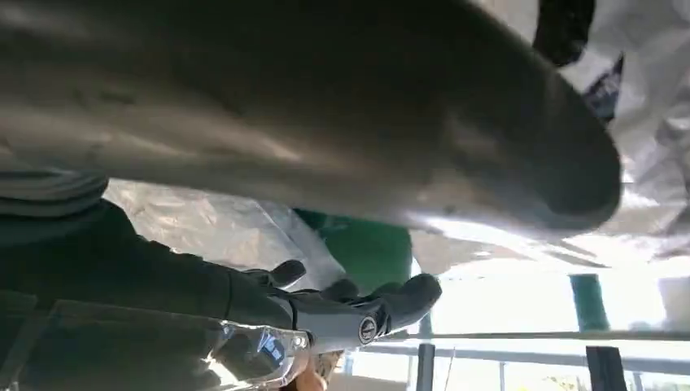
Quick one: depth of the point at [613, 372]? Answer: 215.8 centimetres from the camera.
